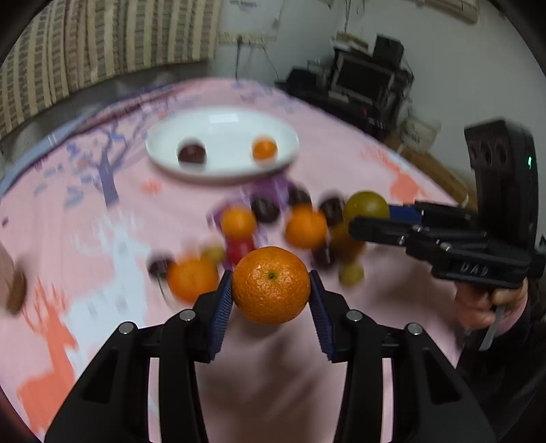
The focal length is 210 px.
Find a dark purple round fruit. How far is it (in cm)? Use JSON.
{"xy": [266, 211], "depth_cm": 22.6}
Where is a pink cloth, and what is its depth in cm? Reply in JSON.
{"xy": [264, 386], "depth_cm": 12.6}
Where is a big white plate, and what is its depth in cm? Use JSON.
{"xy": [228, 133], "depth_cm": 37.7}
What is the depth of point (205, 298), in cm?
9.2
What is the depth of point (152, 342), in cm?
6.5
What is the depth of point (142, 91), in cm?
43.0
